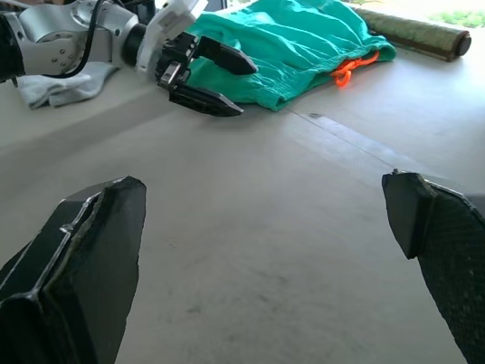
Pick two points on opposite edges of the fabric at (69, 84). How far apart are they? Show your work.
Real size: about 10.6 cm
Edges: (21, 95), (107, 77)
Size in the image = sqrt((107 - 21)^2 + (95 - 77)^2) = 88 px
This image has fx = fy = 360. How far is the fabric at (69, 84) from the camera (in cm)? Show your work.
Distance from the camera = focal length * real size / size in the image = 360 * 10.6 / 88 = 43.4 cm
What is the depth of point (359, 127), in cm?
35.3
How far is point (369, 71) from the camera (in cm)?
45.8
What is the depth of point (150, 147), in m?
0.34
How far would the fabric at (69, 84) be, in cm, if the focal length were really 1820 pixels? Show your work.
Distance from the camera = focal length * real size / size in the image = 1820 * 10.6 / 88 = 219.2 cm
